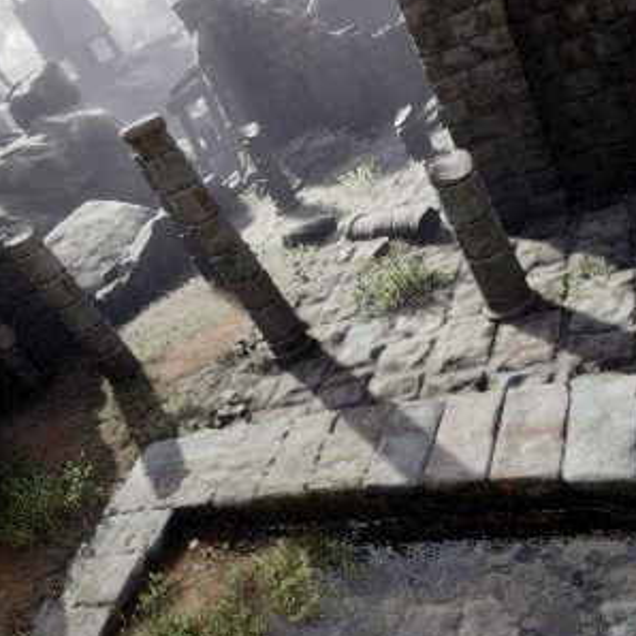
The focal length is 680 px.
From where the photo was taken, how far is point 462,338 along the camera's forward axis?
874 centimetres

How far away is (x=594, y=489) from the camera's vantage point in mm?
5605

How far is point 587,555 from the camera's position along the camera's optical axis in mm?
5592

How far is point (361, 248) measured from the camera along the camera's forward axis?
1301 centimetres

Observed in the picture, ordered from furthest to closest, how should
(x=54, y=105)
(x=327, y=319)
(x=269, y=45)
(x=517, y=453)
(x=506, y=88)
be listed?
(x=54, y=105), (x=269, y=45), (x=327, y=319), (x=506, y=88), (x=517, y=453)

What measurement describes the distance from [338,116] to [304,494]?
648 inches

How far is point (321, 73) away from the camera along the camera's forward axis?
20892 mm

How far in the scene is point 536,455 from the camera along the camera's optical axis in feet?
19.7

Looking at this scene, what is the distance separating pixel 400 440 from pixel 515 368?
169 centimetres

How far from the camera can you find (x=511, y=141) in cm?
996

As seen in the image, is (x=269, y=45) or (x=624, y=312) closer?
(x=624, y=312)

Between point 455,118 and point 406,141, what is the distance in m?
5.57

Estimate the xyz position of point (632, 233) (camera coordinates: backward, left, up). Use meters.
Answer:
(-8.92, -4.22, 1.11)

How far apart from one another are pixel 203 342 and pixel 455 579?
7.34 m

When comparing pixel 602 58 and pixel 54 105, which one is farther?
pixel 54 105

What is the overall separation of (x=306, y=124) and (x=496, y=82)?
43.0ft

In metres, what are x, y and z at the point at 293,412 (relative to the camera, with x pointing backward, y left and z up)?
(-9.20, 0.30, -1.29)

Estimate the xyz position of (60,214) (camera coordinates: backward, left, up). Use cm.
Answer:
(-2416, 874, 352)

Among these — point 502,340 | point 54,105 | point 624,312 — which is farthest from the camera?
point 54,105

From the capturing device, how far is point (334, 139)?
1969cm

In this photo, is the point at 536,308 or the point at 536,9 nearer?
the point at 536,308

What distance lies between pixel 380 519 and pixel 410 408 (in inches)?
48.7

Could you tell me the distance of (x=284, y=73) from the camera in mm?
21288
